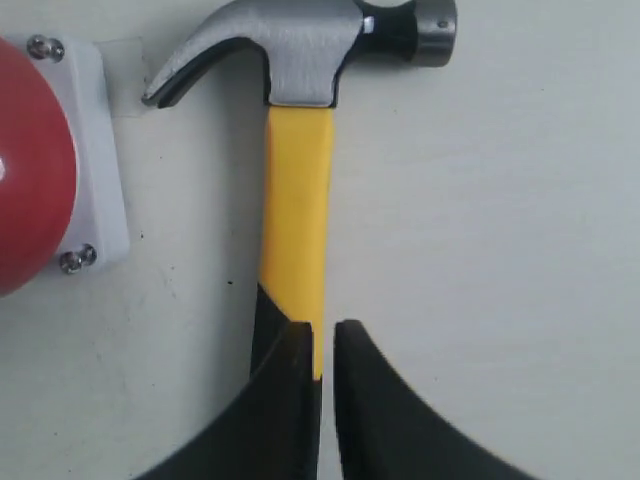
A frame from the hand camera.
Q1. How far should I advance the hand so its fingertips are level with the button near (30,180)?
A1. 1.7 in.

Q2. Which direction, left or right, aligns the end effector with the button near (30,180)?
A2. Left.

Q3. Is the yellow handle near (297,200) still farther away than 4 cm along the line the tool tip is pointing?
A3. Yes.

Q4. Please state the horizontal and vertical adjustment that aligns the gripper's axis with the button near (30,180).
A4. 3.4 in left, 1.3 in up.

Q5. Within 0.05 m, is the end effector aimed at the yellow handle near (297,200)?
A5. Yes.

